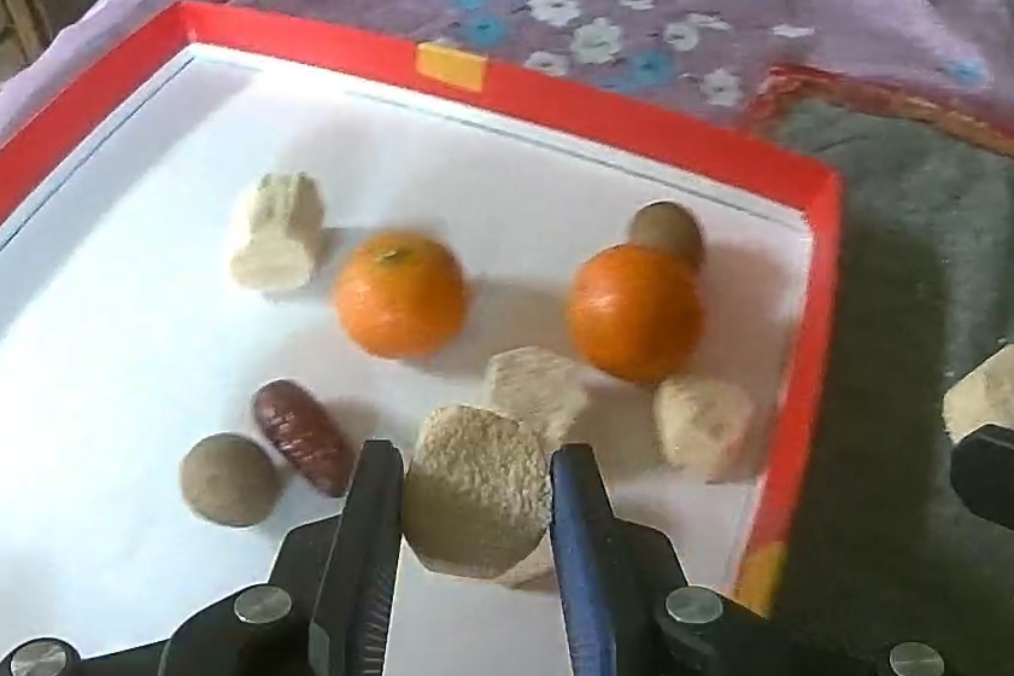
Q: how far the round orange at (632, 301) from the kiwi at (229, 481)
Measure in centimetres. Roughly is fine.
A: approx. 10 centimetres
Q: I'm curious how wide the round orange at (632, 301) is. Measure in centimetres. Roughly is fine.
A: approx. 3 centimetres
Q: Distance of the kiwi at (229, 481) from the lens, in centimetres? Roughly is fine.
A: approx. 15 centimetres
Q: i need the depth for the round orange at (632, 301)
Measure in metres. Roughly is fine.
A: approx. 0.17 metres
